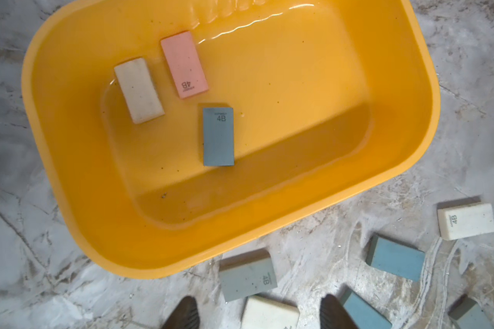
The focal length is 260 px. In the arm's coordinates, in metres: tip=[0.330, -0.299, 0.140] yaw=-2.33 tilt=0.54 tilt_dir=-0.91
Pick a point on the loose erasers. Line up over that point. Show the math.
Loose erasers: pixel (269, 318)
Where the gripper would land: (248, 235)
Gap right in the picture ~ 0.016 m
Gap up in the picture ~ -0.061 m
Picture right, in the arm's axes = (cos(yaw), sin(yaw)) = (cos(-2.33), sin(-2.33)) = (-0.688, -0.725)
Picture up, in the arm's axes = (-sin(yaw), cos(yaw)) = (0.725, -0.688)
Move = gap right * picture right + gap up * picture up = 0.016 * (-0.688, -0.725) + (-0.061) * (0.725, -0.688) = (-0.055, 0.030) m
Target = tip + move = (0.330, -0.299) + (-0.055, 0.030) = (0.275, -0.269) m
Distance to move = sqrt((-0.055)**2 + 0.030**2) = 0.063 m
Lined up already (within 0.02 m)? 0.063 >= 0.02, so no
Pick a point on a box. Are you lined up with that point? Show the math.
Box: pixel (62, 145)
Where the gripper would land: (248, 235)
Gap right in the picture ~ -0.117 m
Gap up in the picture ~ 0.065 m
Picture right, in the arm's axes = (cos(yaw), sin(yaw)) = (cos(-2.33), sin(-2.33)) = (-0.688, -0.725)
Picture up, in the arm's axes = (-sin(yaw), cos(yaw)) = (0.725, -0.688)
Move = gap right * picture right + gap up * picture up = -0.117 * (-0.688, -0.725) + 0.065 * (0.725, -0.688) = (0.128, 0.040) m
Target = tip + move = (0.330, -0.299) + (0.128, 0.040) = (0.458, -0.259) m
Distance to move = sqrt(0.128**2 + 0.040**2) = 0.134 m
Lined up (within 0.02 m)? 0.134 >= 0.02, so no
